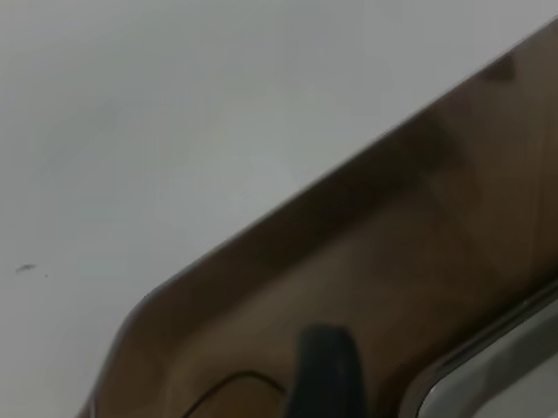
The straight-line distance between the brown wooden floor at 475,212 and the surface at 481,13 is 51 cm.
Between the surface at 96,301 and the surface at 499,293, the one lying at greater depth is the surface at 499,293.
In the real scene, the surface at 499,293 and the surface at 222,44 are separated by 56 cm, point to point.
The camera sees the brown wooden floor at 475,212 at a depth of 90 cm.
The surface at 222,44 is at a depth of 40 cm.
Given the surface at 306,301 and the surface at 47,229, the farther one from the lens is the surface at 306,301.
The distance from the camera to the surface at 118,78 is 40 cm.
